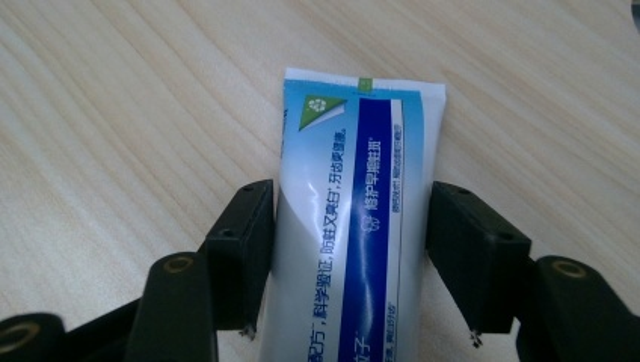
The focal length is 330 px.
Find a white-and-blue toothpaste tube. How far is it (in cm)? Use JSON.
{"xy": [361, 131], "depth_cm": 10.6}
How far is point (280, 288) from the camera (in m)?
0.086
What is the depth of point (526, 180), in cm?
12.0
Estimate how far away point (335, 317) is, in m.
0.090
